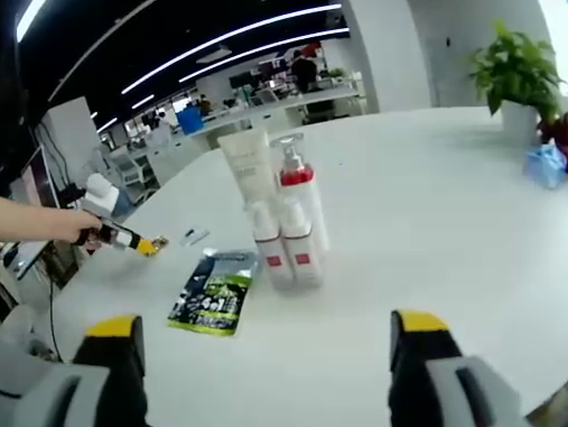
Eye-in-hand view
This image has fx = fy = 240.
Let me know the depth of the surface at (303, 359). [cm]
=> roughly 19.9 centimeters
Of the two, the surface at (204, 381) and the surface at (334, 92), which is closest to the camera?
=> the surface at (204, 381)
which of the surface at (319, 244) and the surface at (340, 61) does the camera see from farther away
=> the surface at (340, 61)
At what distance from the camera does the surface at (318, 215) appear? [cm]
=> roughly 28.0 centimeters
Please report the distance between the lens and the surface at (155, 383). [cm]
=> roughly 18.9 centimeters
Please estimate how far the surface at (340, 61) lies from the surface at (318, 215). [cm]
=> roughly 590.2 centimeters
